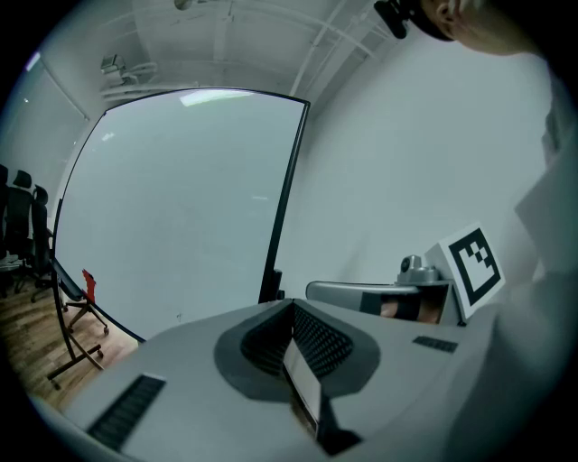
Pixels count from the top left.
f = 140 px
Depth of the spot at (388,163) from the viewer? Around 69.1 cm
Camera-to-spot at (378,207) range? Around 72.3 cm
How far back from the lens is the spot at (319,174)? Around 150.8 cm
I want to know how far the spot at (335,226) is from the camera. Around 105.7 cm
